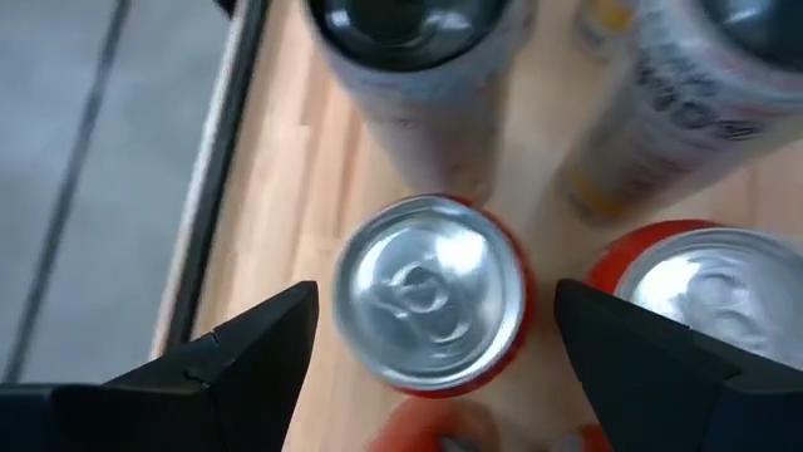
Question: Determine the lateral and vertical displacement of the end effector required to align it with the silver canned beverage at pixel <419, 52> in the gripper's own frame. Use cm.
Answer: Left: 0.6 cm, up: 6.2 cm

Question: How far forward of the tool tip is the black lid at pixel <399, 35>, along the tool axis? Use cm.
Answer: 0.8 cm

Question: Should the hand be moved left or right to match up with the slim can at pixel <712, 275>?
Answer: Right

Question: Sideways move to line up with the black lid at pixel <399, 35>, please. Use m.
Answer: Left: 0.011 m

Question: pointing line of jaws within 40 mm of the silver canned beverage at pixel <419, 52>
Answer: No

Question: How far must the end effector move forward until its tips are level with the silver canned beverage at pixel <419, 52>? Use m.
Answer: 0.007 m

